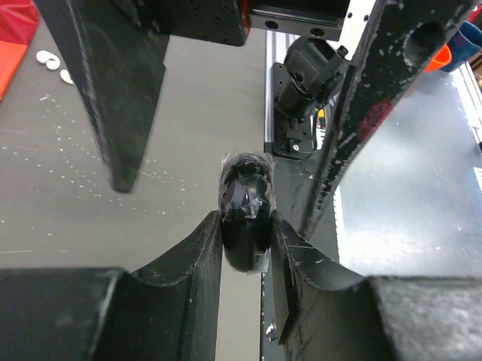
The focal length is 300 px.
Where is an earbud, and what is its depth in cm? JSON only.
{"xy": [46, 58], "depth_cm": 39.9}
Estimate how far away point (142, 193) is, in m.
0.374
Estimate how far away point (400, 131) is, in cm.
58.9
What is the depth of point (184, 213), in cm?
38.1
